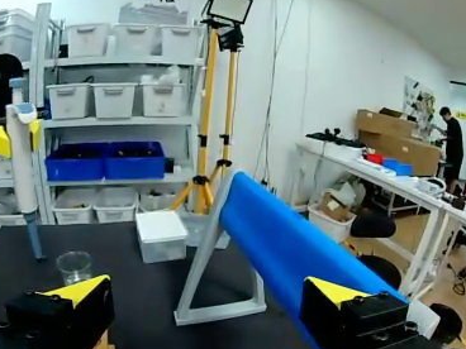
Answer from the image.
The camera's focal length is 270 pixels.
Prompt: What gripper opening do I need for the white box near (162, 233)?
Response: approx. 10.6 centimetres

